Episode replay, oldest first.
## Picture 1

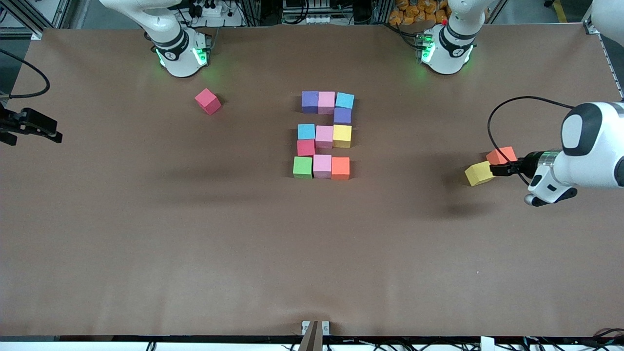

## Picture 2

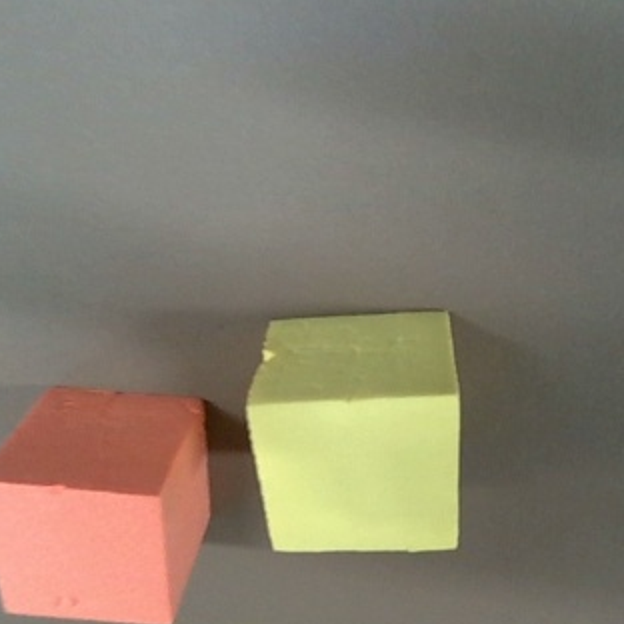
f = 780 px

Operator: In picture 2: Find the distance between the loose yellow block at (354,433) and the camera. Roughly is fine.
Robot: Roughly 0.23 metres
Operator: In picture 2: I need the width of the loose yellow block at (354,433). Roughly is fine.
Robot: Roughly 0.06 metres
